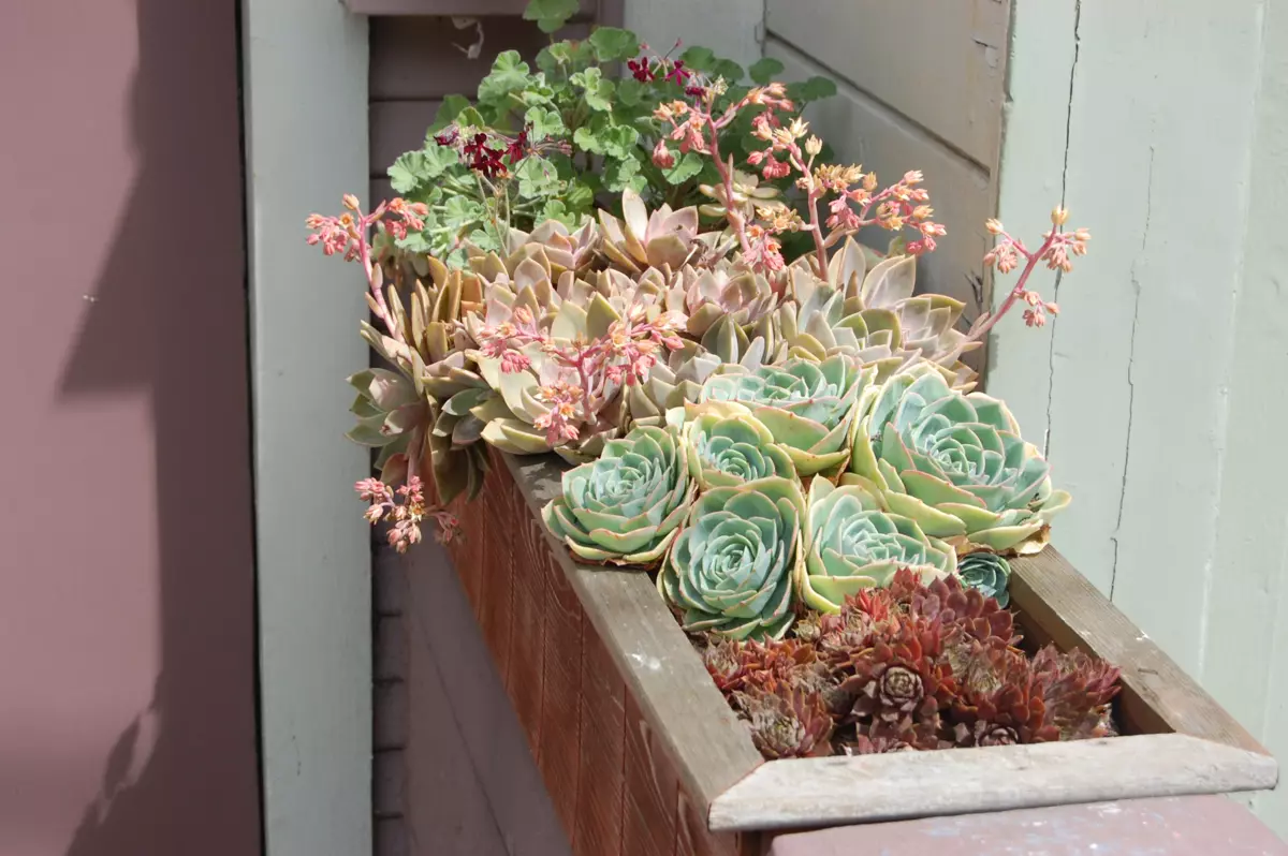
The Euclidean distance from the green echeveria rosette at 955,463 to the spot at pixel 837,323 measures 0.5 ft.
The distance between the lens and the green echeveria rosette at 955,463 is 4.1 ft.
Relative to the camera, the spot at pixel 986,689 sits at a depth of 3.7 ft.
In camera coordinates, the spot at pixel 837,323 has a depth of 4.5 ft.
